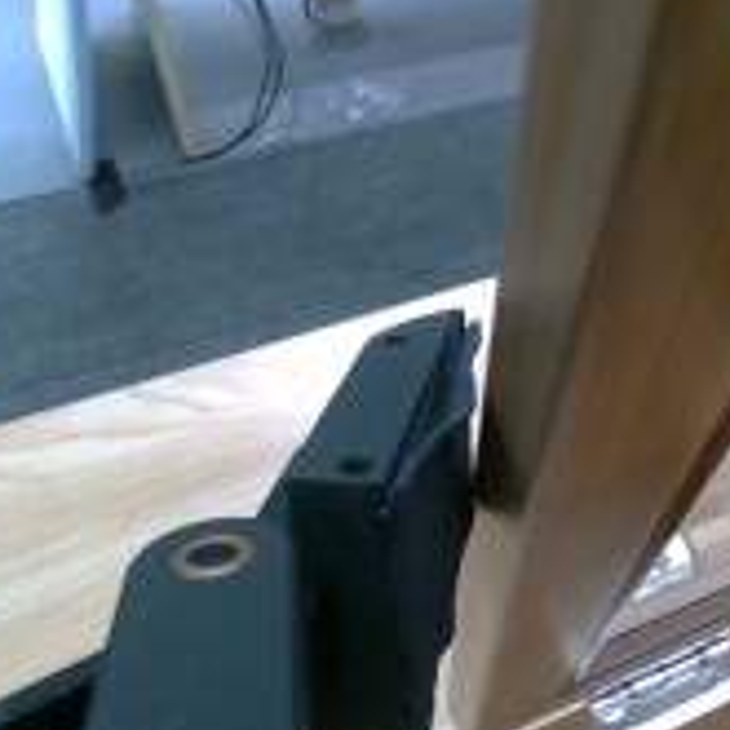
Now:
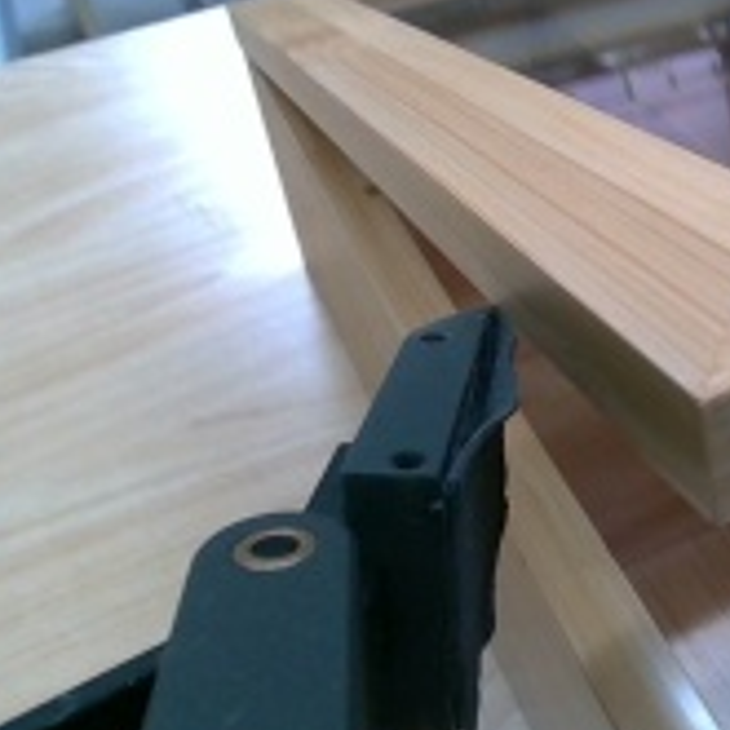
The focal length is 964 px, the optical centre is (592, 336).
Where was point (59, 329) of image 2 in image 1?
out of view
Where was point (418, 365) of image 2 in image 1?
on the gripper
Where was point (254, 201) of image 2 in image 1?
hidden
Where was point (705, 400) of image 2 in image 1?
moved
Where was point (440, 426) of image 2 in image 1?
on the gripper
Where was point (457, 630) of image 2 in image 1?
on the gripper
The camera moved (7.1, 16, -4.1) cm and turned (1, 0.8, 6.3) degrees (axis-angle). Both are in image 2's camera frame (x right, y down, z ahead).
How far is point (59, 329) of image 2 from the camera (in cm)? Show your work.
Same point in image 1: out of view, so can't triangulate
Estimated depth ≈ 28.4 cm
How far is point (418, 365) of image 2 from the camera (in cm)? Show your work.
Same point in image 1: it moves with the camera, so can't triangulate
Estimated depth ≈ 8.9 cm
